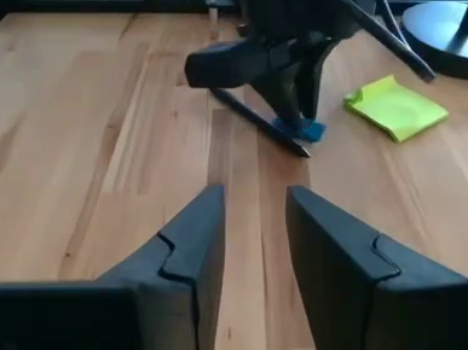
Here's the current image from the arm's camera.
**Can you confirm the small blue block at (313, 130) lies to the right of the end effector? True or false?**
true

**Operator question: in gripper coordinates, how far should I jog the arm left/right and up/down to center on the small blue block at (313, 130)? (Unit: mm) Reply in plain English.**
To center the small blue block at (313, 130) on the tool axis, the gripper moves 74 mm to the right and 72 mm down.

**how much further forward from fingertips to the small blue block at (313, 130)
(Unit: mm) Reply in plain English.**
The small blue block at (313, 130) lies ahead of the gripper tips, along the gripper axis, by 253 mm.

